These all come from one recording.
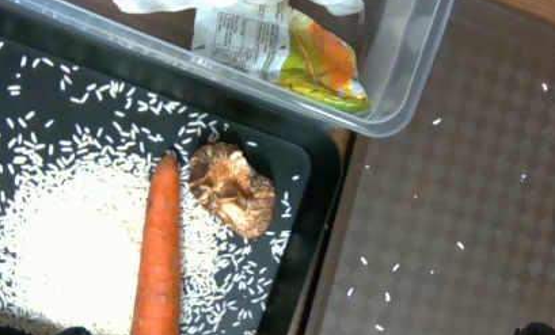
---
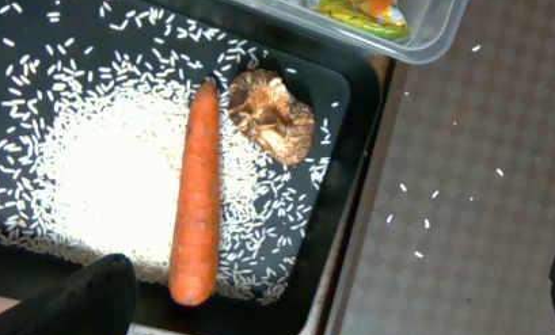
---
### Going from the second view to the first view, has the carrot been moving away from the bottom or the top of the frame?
the top

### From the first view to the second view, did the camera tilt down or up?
down

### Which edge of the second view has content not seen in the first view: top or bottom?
bottom

